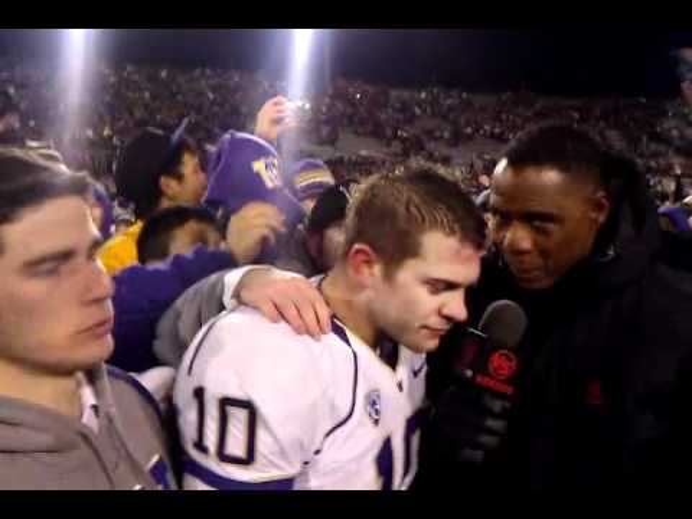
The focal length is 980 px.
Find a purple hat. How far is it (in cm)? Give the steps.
Position in the image: (248, 176)
Edge pixels: (215, 150), (302, 218)
Size in the image = sqrt((302 - 215)^2 + (218 - 150)^2) = 110 px
Physical size ≈ 23.2 cm
Distance from the camera = focal length * physical size / size in the image = 980 * 23.2 / 110 = 206.7 cm
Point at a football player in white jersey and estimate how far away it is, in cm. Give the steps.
Position in the image: (345, 371)
Edge pixels: (218, 486), (472, 201)
Size in the image = sqrt((472 - 218)^2 + (486 - 201)^2) = 382 px
Physical size ≈ 49.3 cm
Distance from the camera = focal length * physical size / size in the image = 980 * 49.3 / 382 = 126.5 cm
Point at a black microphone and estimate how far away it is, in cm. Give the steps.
Position in the image: (482, 384)
Edge pixels: (459, 460), (506, 300)
Size in the image = sqrt((506 - 459)^2 + (460 - 300)^2) = 167 px
Physical size ≈ 22.9 cm
Distance from the camera = focal length * physical size / size in the image = 980 * 22.9 / 167 = 134.4 cm
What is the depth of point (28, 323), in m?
1.103
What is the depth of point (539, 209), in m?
1.533
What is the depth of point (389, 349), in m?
1.387
